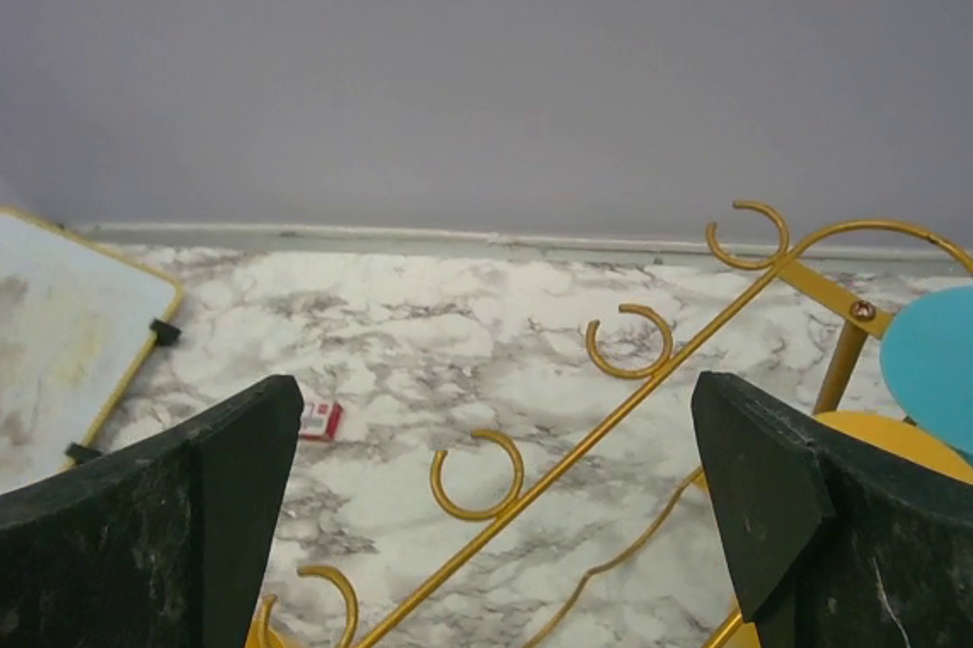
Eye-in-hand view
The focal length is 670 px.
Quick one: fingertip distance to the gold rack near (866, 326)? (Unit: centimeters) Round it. 18 cm.
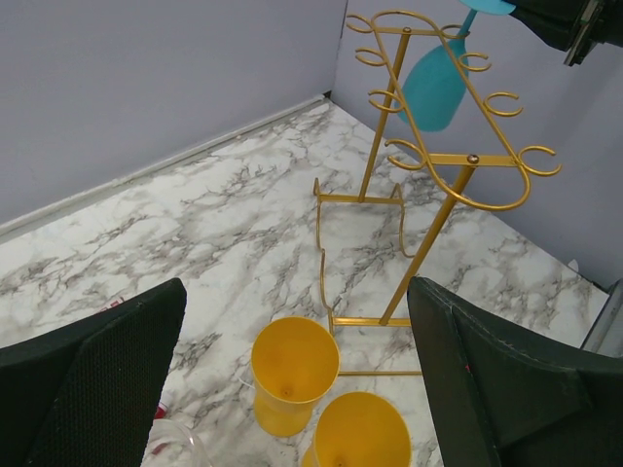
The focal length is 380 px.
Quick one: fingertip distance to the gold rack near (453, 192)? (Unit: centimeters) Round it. 18 cm.
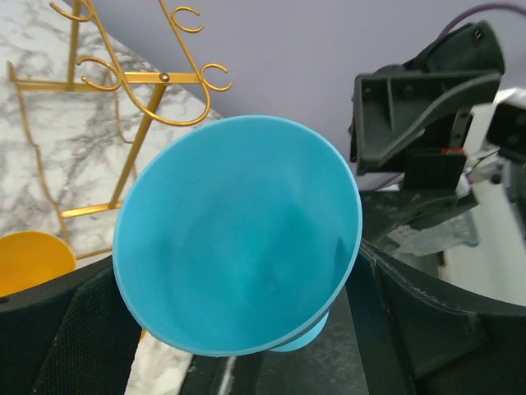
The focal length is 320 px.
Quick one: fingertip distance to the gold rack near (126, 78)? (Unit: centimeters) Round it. 21 cm.
